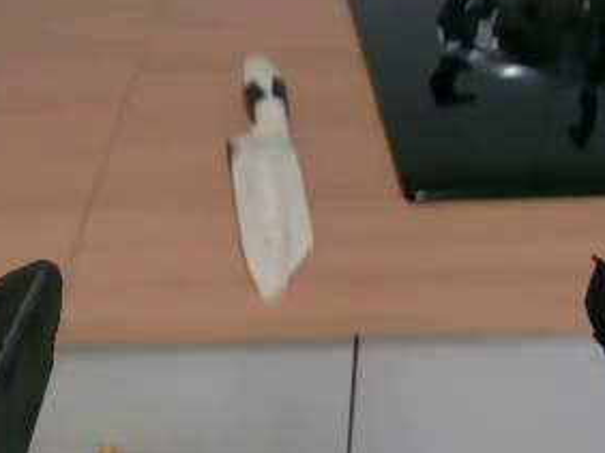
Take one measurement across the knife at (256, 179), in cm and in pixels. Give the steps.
Physical size ≈ 4.3 cm
Edges: (232, 184), (302, 171)
Size in the image = √((302 - 232)² + (184 - 171)²) = 71 px
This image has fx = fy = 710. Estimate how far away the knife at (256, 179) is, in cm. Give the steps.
Distance = focal length × physical size / size in the image = 710 × 4.3 / 71 = 43.0 cm
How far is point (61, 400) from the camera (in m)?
0.40
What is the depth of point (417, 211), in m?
0.42
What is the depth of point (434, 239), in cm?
39.8
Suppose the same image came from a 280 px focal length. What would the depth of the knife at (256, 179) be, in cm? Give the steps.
Distance = focal length × physical size / size in the image = 280 × 4.3 / 71 = 17.0 cm
